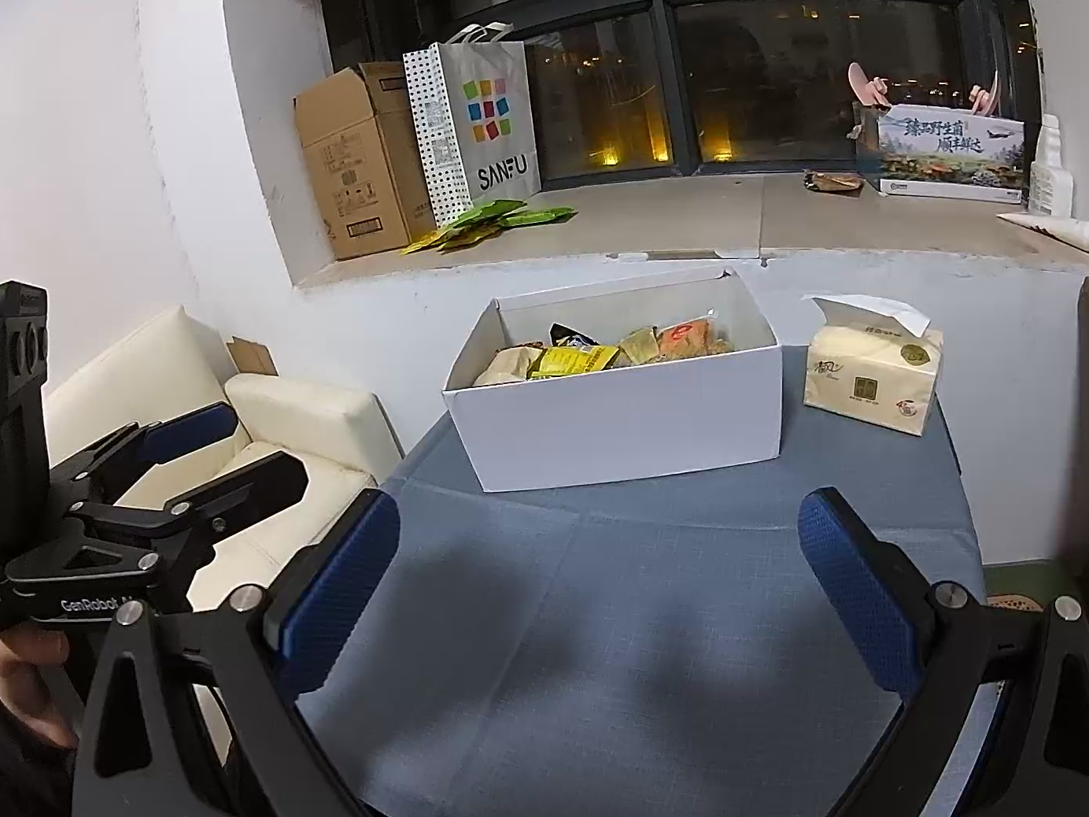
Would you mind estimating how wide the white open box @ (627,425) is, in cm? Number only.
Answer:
27.7
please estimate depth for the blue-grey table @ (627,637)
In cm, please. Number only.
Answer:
29.0
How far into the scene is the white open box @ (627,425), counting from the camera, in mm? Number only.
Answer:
396
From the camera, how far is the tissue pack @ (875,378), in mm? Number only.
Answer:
393
